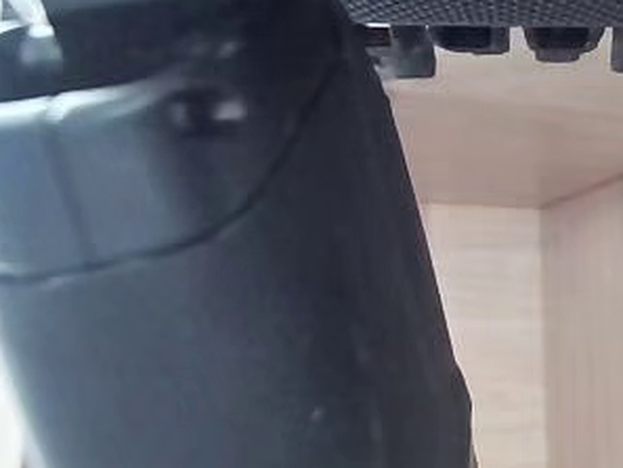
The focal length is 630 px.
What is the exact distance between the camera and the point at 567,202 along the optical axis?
50.2 cm

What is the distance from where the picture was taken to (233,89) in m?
0.053

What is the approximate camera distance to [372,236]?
0.066 m

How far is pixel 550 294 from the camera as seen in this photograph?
541 millimetres

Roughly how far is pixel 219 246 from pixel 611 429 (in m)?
0.481

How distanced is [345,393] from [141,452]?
0.018m

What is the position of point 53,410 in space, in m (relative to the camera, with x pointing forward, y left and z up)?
(0.063, 0.022, -0.015)

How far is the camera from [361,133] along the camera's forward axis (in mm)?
64

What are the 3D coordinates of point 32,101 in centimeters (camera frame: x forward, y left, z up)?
(5.5, 2.1, 1.1)

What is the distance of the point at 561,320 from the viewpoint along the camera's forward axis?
0.524 m

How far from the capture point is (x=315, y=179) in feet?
0.191

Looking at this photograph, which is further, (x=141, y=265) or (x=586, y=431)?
(x=586, y=431)

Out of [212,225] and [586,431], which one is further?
[586,431]

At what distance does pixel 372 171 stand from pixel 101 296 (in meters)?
0.027

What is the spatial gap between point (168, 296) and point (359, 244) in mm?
18

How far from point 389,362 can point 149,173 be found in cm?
3.2

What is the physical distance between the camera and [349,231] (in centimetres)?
6.3

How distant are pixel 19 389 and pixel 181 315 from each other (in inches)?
0.70

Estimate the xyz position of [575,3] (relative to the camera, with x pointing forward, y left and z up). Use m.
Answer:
(0.070, -0.032, 0.028)

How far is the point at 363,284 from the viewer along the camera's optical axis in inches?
2.56

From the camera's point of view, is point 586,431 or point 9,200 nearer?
point 9,200
